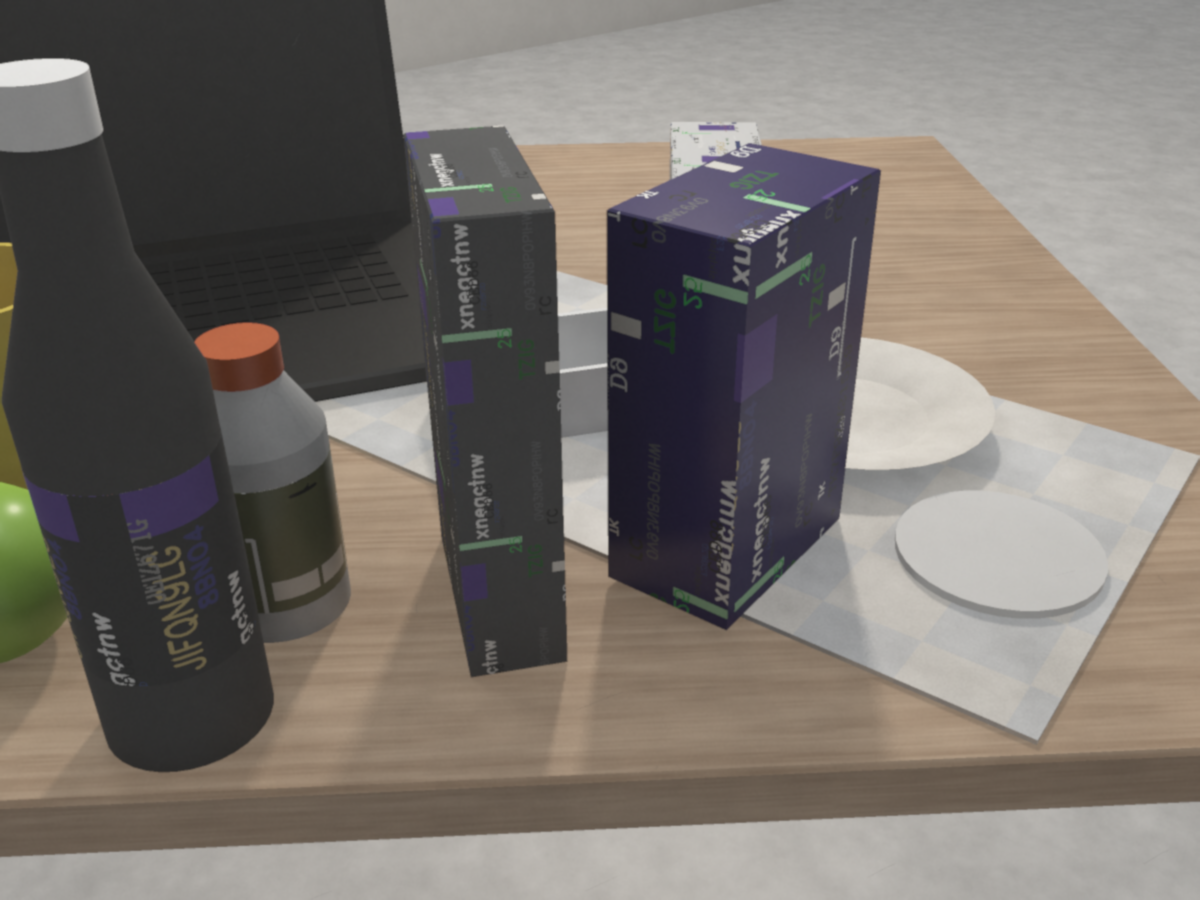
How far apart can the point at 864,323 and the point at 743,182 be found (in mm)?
301

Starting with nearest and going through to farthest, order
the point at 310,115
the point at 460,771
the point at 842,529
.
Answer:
the point at 460,771 < the point at 842,529 < the point at 310,115

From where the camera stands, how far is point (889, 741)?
16.53 inches

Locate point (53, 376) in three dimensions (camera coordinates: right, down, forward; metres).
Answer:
(-0.155, -0.021, 0.335)

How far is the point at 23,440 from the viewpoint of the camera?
346mm

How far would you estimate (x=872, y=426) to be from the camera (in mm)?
597

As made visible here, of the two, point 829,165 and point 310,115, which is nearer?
point 829,165

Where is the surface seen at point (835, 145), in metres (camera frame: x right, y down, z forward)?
(0.204, -0.264, 1.024)

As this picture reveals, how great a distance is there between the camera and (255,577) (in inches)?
17.74

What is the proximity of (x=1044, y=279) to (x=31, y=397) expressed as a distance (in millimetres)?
635

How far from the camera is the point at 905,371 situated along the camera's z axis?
63.5 centimetres

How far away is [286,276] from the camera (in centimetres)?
74.5

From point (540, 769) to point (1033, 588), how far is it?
0.219 meters

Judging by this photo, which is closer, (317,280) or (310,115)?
(317,280)

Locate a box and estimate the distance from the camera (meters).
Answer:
(732, 371), 0.410 meters

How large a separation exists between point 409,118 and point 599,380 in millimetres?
2876

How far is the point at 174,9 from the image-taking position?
2.425ft

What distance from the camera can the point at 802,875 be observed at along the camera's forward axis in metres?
1.099
